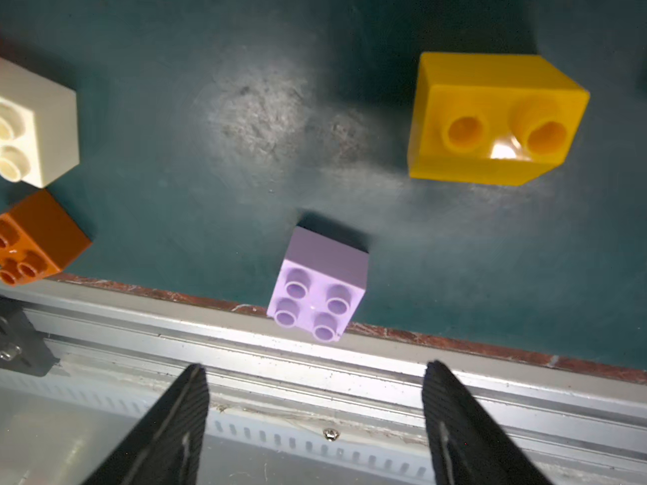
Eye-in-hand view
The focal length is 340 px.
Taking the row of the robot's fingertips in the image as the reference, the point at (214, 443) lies below it.
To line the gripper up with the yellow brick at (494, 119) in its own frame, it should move 0.042m to the right and 0.068m up.
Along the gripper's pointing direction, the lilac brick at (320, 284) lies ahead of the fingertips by 0.035m.
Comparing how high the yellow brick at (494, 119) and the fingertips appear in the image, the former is higher.
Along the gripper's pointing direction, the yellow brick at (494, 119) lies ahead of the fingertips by 0.013m.
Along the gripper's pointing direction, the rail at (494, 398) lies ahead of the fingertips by 0.051m.
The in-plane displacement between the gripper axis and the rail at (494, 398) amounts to 0.097m to the right and 0.078m down.
